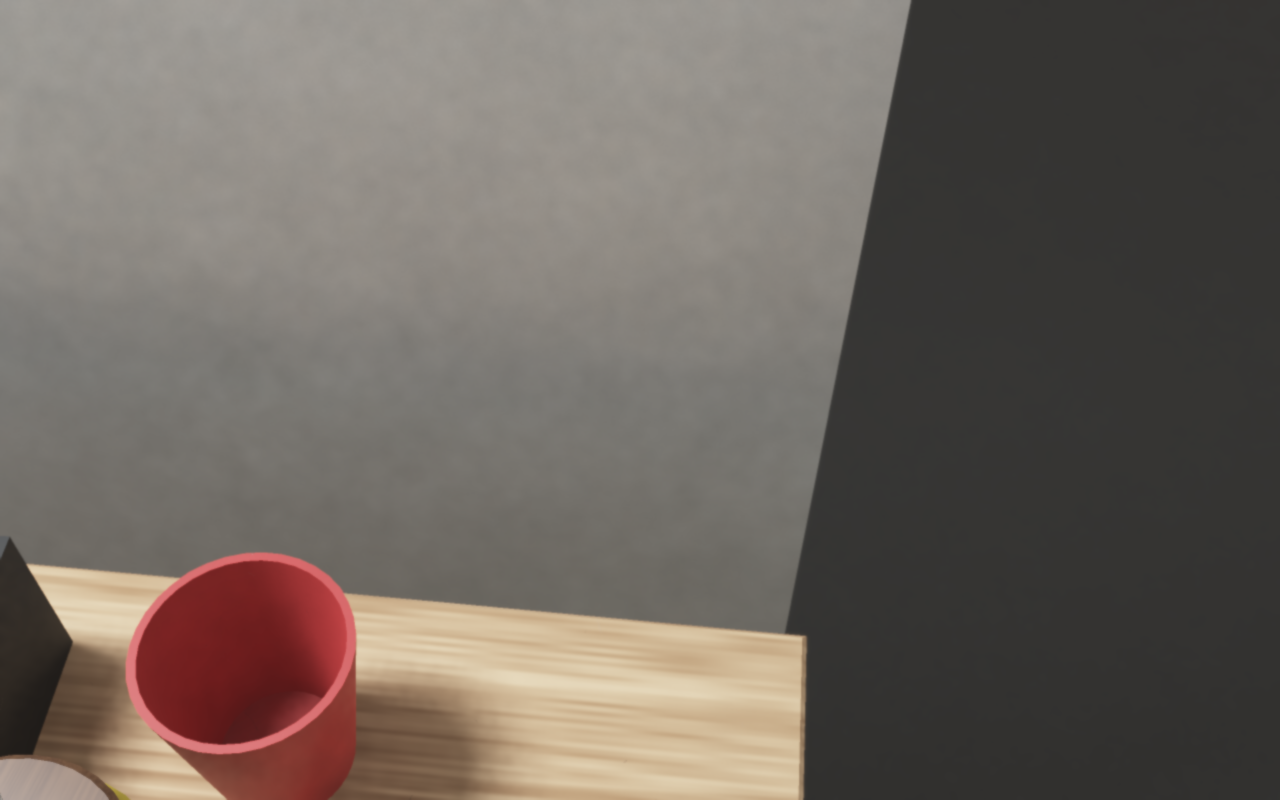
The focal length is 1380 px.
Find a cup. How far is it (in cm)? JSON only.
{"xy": [251, 676], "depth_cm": 51.7}
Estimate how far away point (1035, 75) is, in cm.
201.9
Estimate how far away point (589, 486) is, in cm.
71.7
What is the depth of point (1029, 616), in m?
1.441
